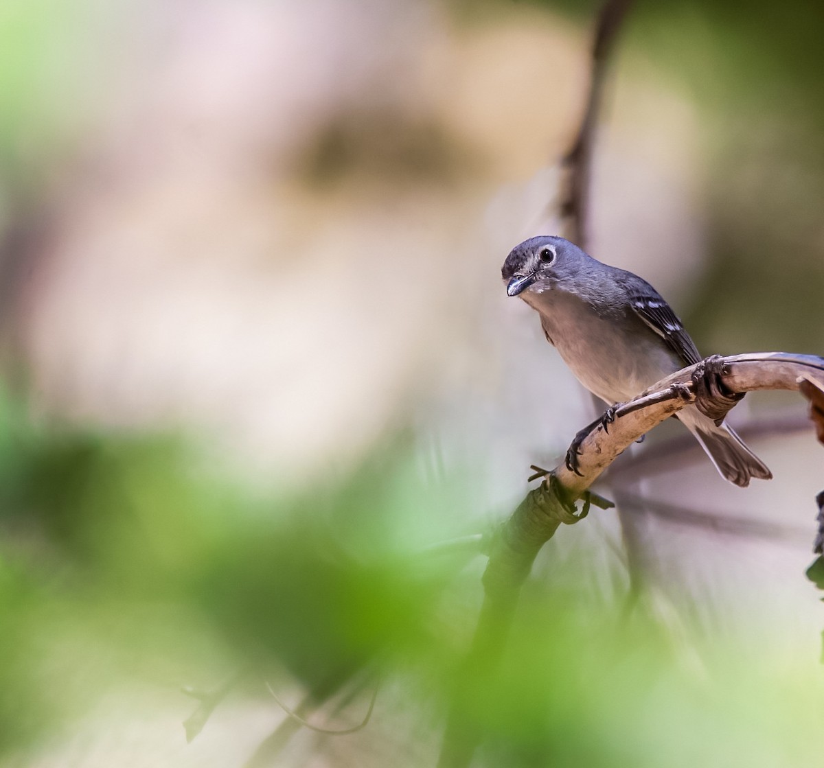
What's the distance to the bird from the camera position?
14 inches

Distance from the bird at pixel (x=617, y=336) to pixel (x=299, y=27)?
8 inches

Depth estimate for pixel (x=643, y=120), please.
18 inches

